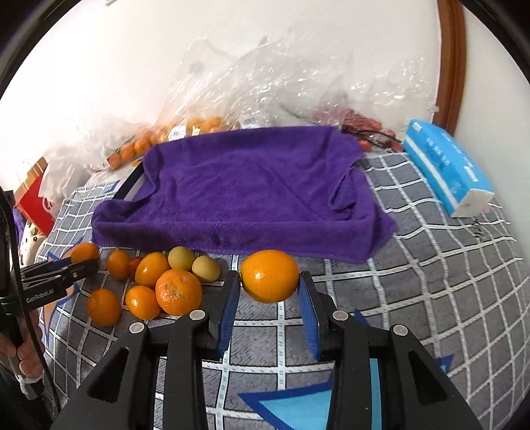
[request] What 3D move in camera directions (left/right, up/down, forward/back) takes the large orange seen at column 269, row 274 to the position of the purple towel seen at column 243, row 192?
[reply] 3.1 cm to the left, 6.7 cm up, 14.4 cm forward
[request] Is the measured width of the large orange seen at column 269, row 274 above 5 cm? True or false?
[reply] false
